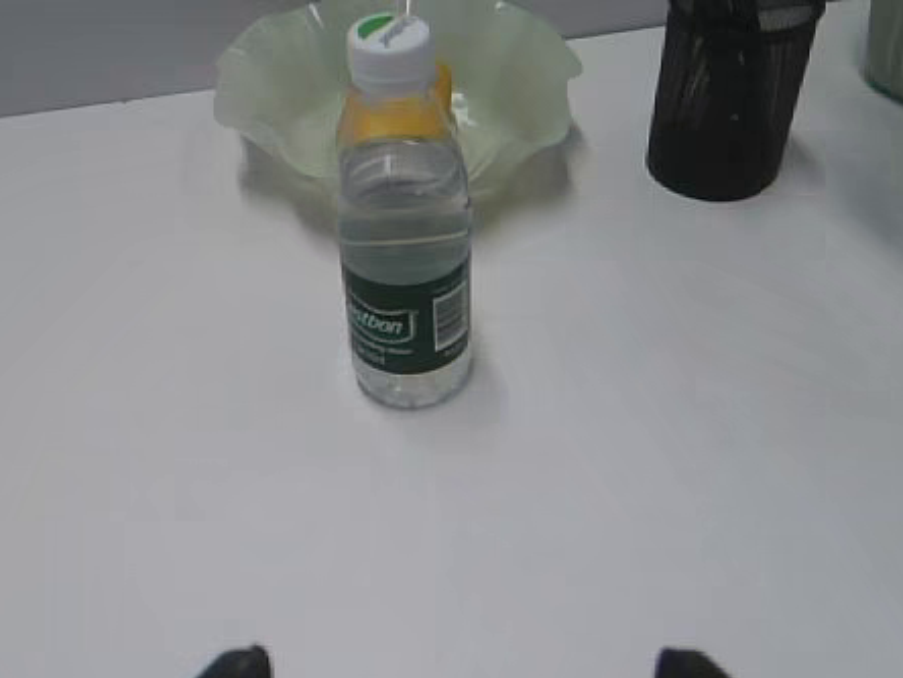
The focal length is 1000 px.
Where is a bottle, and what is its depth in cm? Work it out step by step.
Location: (405, 202)
Opposite edges: (340, 211), (468, 211)
Apparent size = 468 - 340 = 128 px
Actual size ≈ 5.2 cm
Distance from the camera = focal length * actual size / apparent size = 1000 * 5.2 / 128 = 40.6 cm
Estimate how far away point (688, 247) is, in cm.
55.7
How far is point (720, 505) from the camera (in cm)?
43.7
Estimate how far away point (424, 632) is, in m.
0.397
